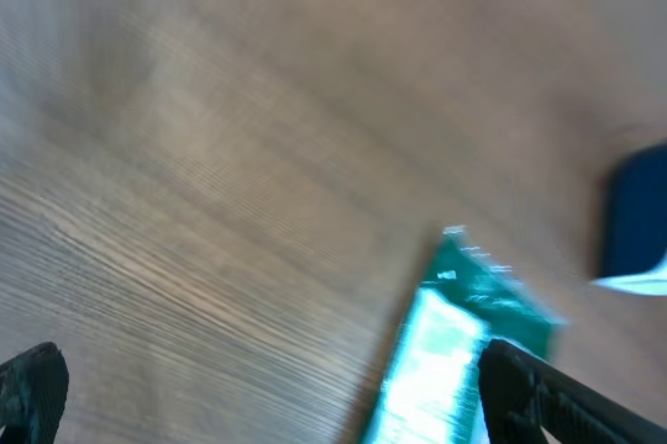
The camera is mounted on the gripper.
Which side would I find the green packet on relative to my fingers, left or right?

right

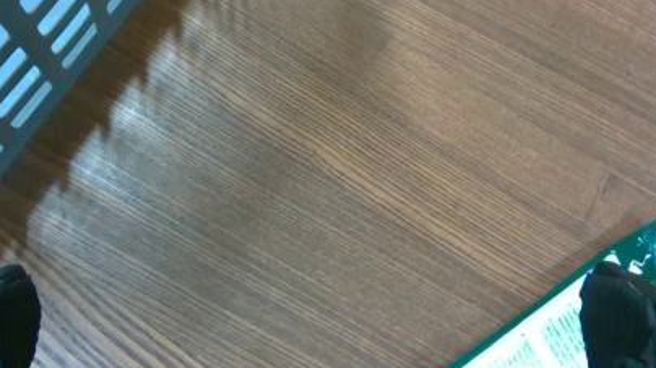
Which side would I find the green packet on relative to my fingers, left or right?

right

